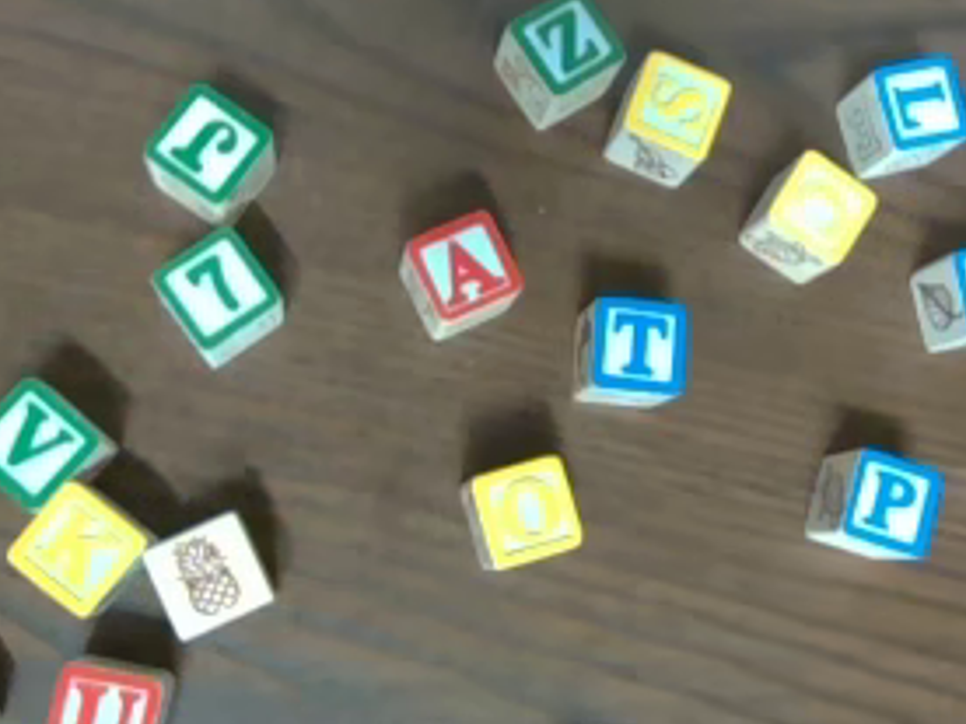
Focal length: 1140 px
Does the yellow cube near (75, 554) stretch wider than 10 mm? yes
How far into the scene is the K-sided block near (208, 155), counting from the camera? 353 mm
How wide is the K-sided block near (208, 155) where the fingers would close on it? 36 mm
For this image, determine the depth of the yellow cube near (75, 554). 336 mm
